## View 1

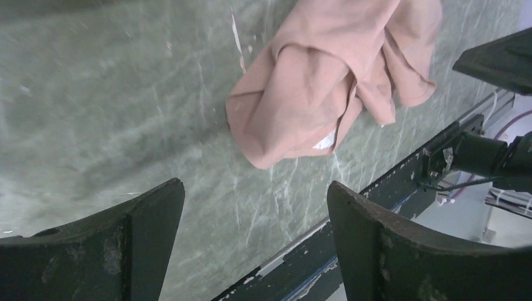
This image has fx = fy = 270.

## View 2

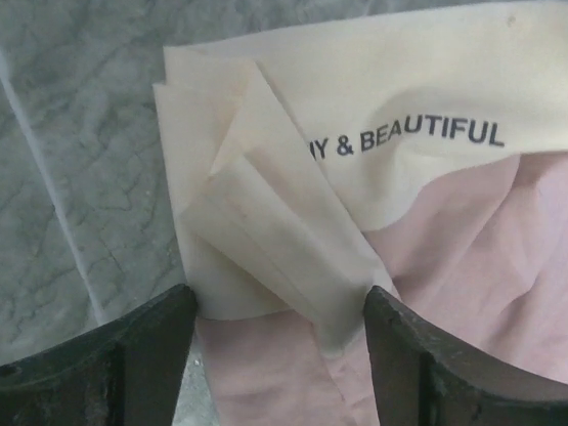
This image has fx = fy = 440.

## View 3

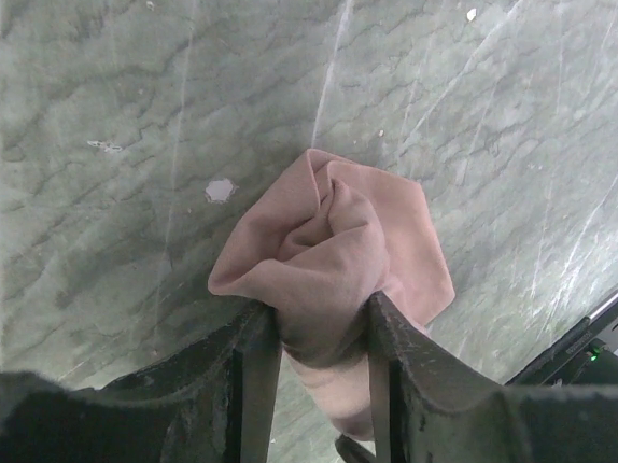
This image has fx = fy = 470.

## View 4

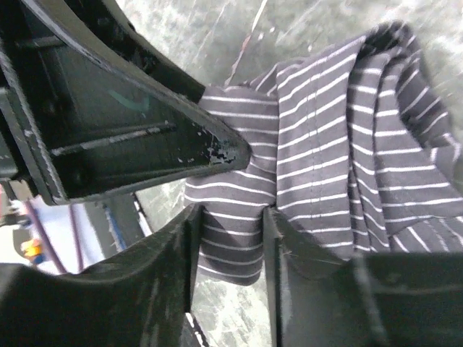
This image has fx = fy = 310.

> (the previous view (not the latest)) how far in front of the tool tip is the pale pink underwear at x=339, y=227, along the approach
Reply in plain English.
0.9 centimetres forward.
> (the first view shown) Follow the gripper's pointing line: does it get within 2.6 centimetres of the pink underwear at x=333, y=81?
no
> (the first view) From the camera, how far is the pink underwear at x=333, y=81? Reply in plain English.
I'd estimate 18.4 centimetres.
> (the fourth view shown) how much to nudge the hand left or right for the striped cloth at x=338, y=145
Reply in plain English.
Best guess: 3.9 centimetres right.
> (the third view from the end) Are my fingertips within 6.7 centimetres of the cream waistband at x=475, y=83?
no
